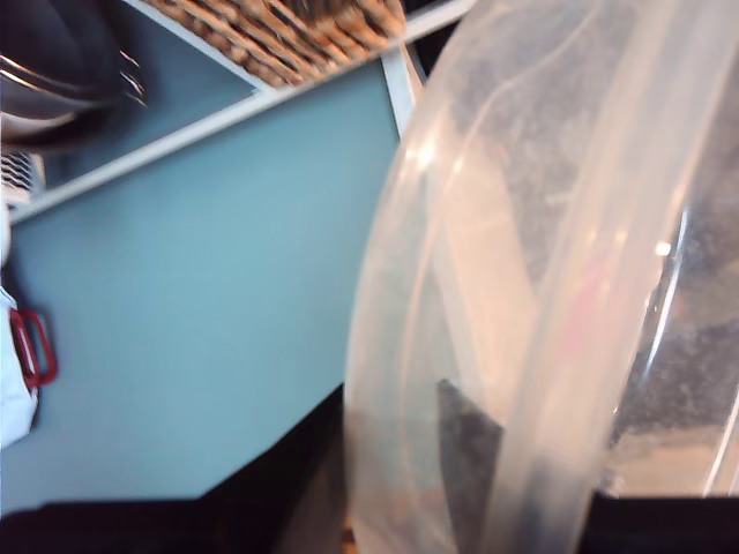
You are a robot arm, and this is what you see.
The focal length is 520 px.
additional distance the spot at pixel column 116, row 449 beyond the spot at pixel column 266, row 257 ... 3 inches
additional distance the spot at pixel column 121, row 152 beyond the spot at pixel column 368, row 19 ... 7 inches
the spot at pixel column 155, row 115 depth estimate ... 20 inches
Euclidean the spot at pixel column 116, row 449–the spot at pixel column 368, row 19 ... 21 inches
